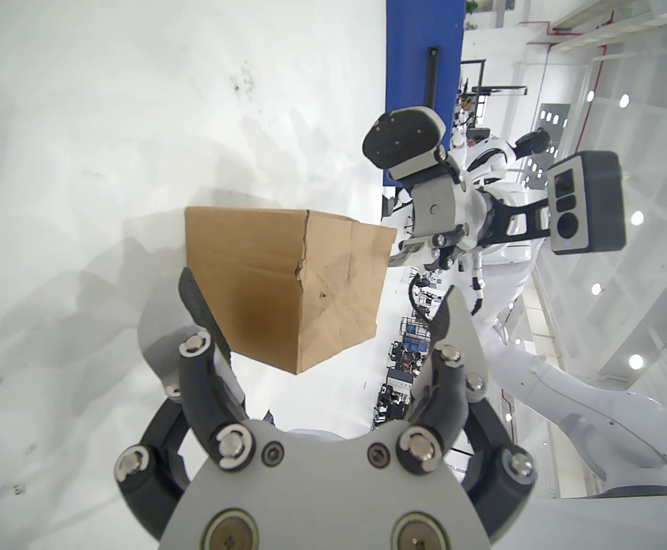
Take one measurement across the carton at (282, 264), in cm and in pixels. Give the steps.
Real span ≈ 8.1 cm
Opposite edges: (265, 363), (293, 209)
Span in pixels = sqrt((293 - 265)^2 + (363 - 209)^2) = 157 px
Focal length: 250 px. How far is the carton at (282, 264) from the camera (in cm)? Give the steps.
Distance from the camera = focal length * real span / span in pixels = 250 * 8.1 / 157 = 12.9 cm
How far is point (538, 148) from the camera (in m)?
1.785
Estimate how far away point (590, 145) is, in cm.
504.7
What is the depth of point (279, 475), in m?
0.054
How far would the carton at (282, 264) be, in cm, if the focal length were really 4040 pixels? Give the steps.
Distance from the camera = focal length * real span / span in pixels = 4040 * 8.1 / 157 = 208.4 cm
